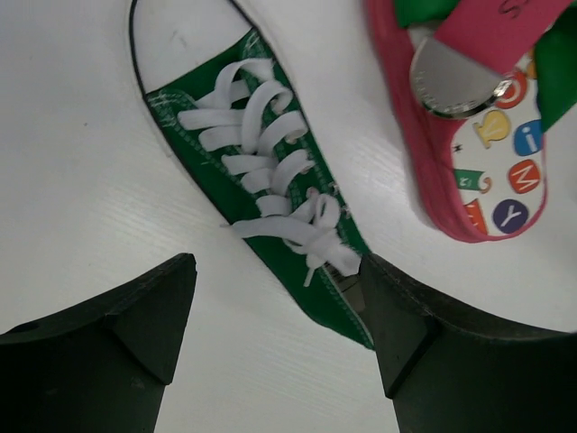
Horizontally, the green sneaker seen at (221,99) is offset from the gripper to the left.
The forward distance from the fingertips along the approach axis to the green sneaker seen at (221,99) is 8 centimeters.
Straight-line range from the fingertips to the flip-flop seen at (480,164): 16 centimeters.
